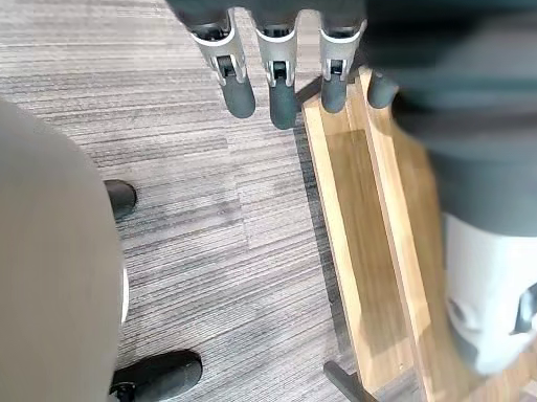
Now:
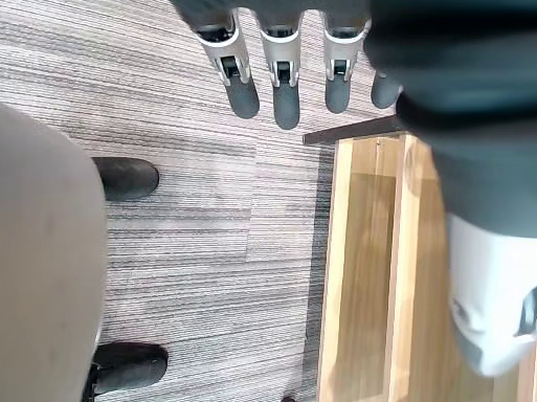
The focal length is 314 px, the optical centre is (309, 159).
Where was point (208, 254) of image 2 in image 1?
[210, 252]
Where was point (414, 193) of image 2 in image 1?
[383, 131]
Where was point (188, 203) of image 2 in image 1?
[174, 209]
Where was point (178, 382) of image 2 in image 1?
[218, 378]
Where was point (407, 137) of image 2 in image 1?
[362, 80]
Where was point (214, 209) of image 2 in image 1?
[202, 208]
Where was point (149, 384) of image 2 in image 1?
[190, 388]
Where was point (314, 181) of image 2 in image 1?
[294, 154]
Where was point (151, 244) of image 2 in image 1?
[149, 258]
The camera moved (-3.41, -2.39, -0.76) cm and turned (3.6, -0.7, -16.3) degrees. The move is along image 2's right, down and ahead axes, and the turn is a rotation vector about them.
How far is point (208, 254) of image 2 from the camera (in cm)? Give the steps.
In image 1: (210, 252)
Lens distortion: small
Corrected for the turn = (210, 252) rotated by (-3.6, 0.7, 16.3) degrees = (187, 241)
Shift in x = 187 - 208 = -21 px
Pixels from centre = 187 - 309 = -122 px
Depth = (focal length * move right - pixels from centre * move ahead) / shift = (314 * (-3.41) - (-122) * (-0.76)) / (-21) = (-1070.74 - 92.72) / (-21) = -1163.46 / (-21) = 55.4 cm
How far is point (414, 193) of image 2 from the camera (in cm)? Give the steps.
In image 1: (383, 131)
Lens distortion: small
Corrected for the turn = (383, 131) rotated by (-3.6, 0.7, 16.3) degrees = (389, 173)
Shift in x = 389 - 414 = -25 px
Pixels from centre = 389 - 309 = 80 px
Depth = (focal length * move right - pixels from centre * move ahead) / shift = (314 * (-3.41) - 80 * (-0.76)) / (-25) = (-1070.74 - (-60.8)) / (-25) = -1009.94 / (-25) = 40.4 cm
